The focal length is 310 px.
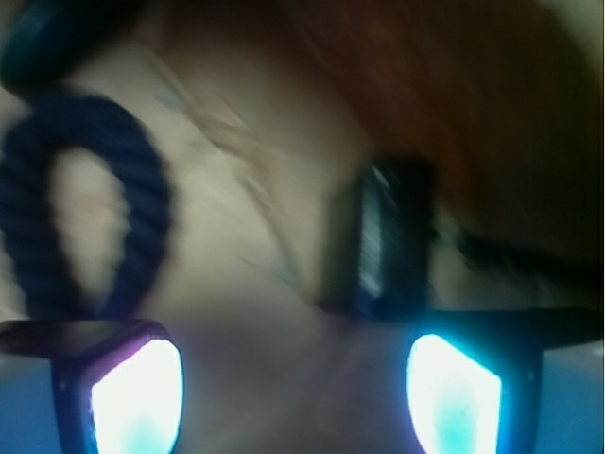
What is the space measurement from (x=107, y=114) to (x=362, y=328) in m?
0.12

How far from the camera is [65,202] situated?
4.04 inches

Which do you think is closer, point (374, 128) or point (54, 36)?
point (54, 36)

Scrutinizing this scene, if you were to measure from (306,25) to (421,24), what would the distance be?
0.188 feet

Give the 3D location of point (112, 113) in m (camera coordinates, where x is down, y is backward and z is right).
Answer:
(-0.040, -0.103, -0.060)

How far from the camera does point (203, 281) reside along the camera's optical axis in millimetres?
114

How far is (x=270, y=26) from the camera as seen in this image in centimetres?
12.1

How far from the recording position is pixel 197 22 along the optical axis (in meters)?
0.11

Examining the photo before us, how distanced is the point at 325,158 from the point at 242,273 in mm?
56

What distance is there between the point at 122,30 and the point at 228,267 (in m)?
0.10

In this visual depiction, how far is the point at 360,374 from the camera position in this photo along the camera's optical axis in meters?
0.13

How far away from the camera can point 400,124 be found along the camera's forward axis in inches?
5.25

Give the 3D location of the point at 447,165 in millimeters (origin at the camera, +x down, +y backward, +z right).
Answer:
(-29, -136, 71)

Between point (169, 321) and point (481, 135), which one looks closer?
point (169, 321)

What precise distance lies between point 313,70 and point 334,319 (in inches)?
3.98

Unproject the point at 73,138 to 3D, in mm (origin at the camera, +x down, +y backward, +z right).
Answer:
(-31, -101, -72)

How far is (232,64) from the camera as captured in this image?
117 millimetres

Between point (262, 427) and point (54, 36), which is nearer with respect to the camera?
point (54, 36)

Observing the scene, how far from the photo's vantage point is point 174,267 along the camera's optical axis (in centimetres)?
11.1

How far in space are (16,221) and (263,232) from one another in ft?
0.28

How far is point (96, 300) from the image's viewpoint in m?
0.10
